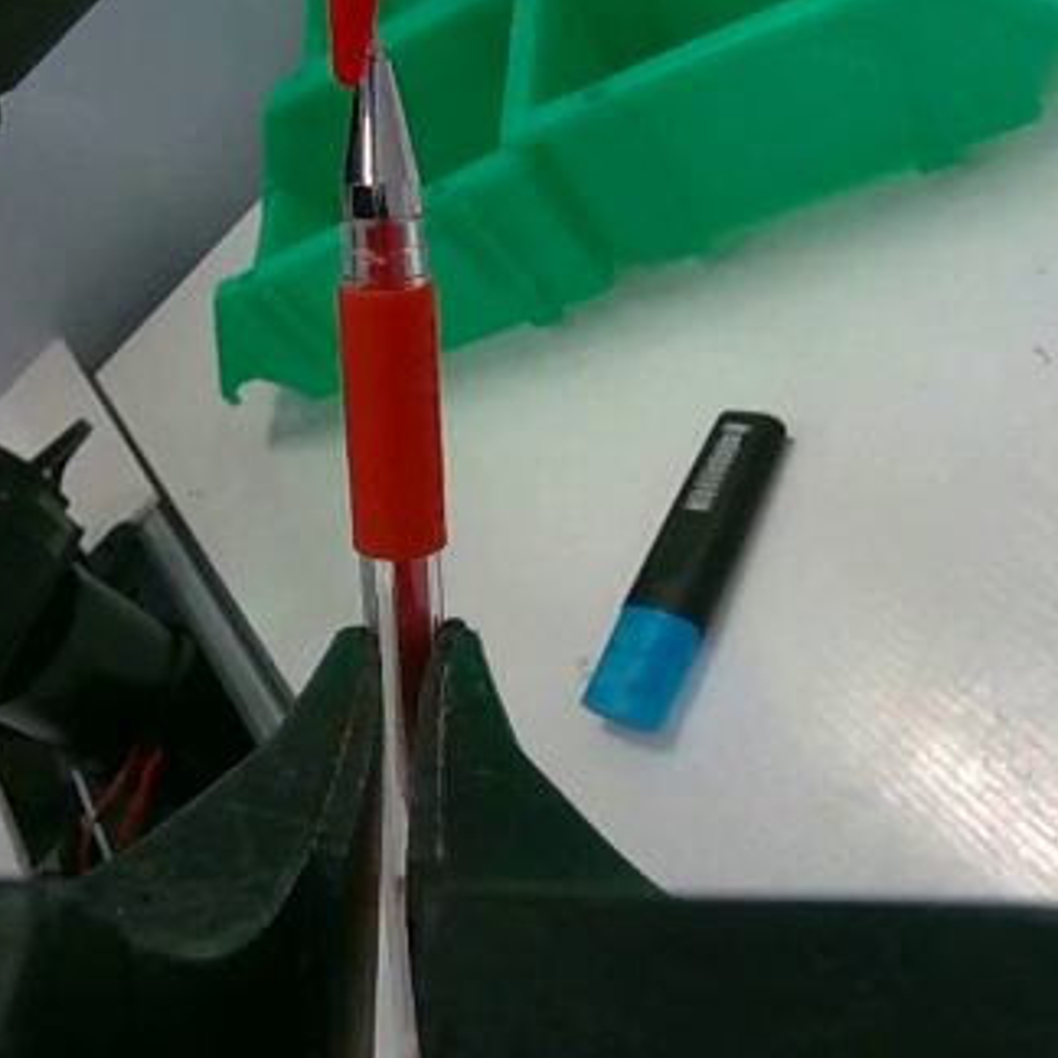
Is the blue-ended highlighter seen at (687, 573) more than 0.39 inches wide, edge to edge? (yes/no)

yes

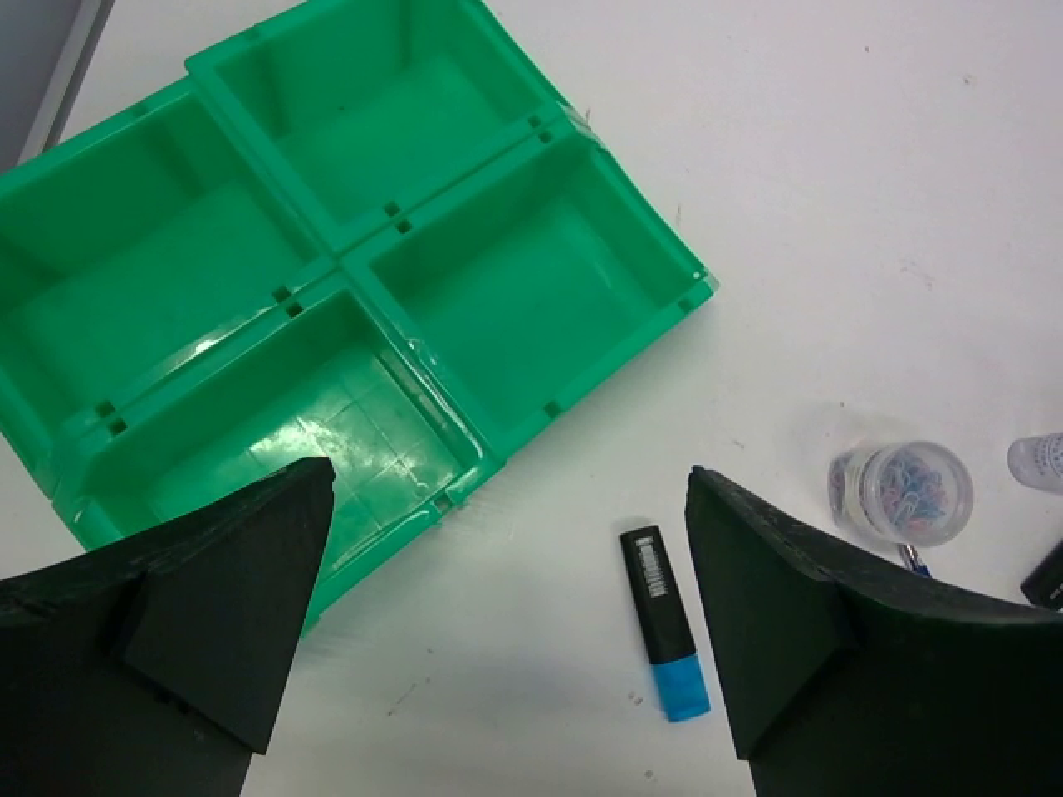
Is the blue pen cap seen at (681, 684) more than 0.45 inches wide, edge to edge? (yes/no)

yes

